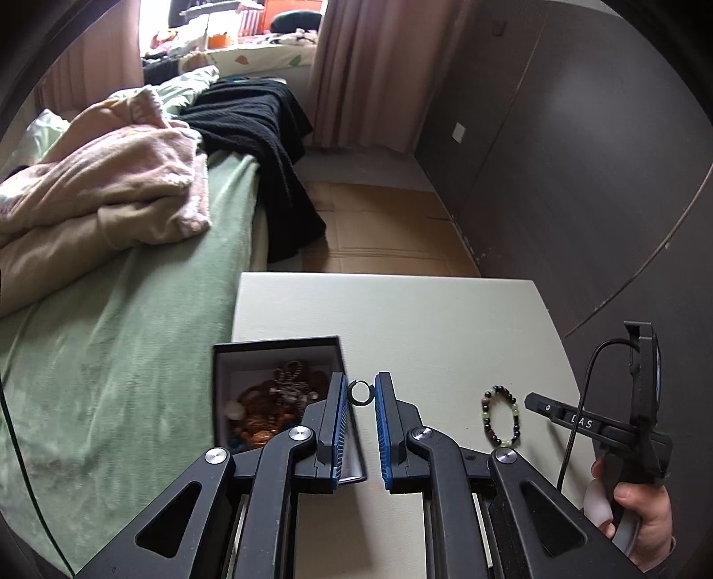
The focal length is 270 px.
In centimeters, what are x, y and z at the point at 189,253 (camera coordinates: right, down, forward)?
(-22.7, -7.5, 31.1)

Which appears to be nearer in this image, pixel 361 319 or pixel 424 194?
pixel 361 319

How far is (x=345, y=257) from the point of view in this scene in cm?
95.2

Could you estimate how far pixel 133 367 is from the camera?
0.211 m

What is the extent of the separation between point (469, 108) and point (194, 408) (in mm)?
1400

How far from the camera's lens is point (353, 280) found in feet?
1.071

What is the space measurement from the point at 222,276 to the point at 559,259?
0.826m

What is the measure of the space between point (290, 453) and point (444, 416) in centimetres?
22.6

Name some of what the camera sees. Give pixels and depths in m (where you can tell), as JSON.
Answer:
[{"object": "small dark ring", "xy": [360, 403]}, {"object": "open black box", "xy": [276, 345], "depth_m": 0.209}, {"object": "white table", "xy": [401, 311], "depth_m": 0.314}, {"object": "green blanket", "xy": [111, 334]}]

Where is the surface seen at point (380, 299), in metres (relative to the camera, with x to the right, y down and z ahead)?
(0.025, -0.011, 0.319)

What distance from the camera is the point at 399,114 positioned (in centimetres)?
122.9

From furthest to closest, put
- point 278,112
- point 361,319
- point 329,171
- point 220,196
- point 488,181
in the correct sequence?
point 329,171 > point 488,181 > point 278,112 > point 220,196 > point 361,319

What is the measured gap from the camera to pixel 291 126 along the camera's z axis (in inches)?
33.11

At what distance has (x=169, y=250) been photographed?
304 millimetres

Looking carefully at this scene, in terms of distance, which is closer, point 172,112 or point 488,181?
point 172,112

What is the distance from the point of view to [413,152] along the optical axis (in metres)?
1.504

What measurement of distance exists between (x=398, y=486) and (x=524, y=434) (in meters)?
0.276

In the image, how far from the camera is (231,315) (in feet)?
0.956
